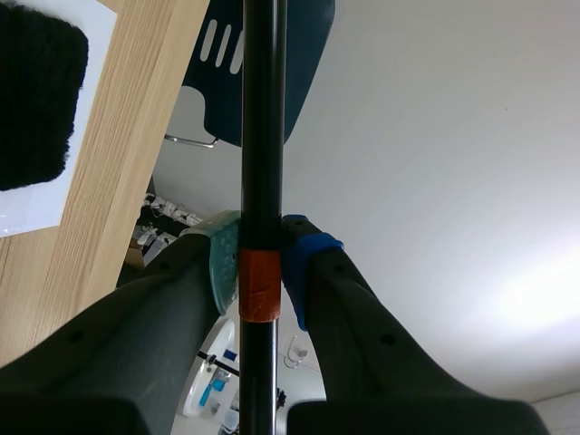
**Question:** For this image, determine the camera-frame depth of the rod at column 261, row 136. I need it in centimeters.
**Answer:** 11

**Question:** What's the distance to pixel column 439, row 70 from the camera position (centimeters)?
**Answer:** 105

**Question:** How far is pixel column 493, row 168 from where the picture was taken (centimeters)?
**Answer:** 119

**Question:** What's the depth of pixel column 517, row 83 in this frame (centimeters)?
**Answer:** 101

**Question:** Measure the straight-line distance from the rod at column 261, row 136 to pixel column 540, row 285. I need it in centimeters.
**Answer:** 170

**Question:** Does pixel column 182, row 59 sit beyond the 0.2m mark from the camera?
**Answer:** Yes

